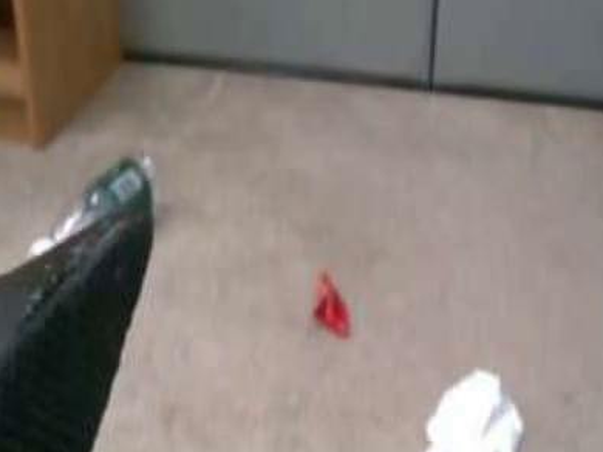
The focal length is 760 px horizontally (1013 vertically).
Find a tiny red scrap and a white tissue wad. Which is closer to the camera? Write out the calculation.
Tiny red scrap: pixel (331, 311), depth ~ 83.1 cm
White tissue wad: pixel (475, 428), depth ~ 67.0 cm
Comparison: 67.0 < 83.1
Answer: white tissue wad
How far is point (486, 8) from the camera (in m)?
1.35
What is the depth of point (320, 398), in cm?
72.5
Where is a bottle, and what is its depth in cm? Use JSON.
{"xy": [124, 180], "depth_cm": 90.7}
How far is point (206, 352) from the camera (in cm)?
76.3
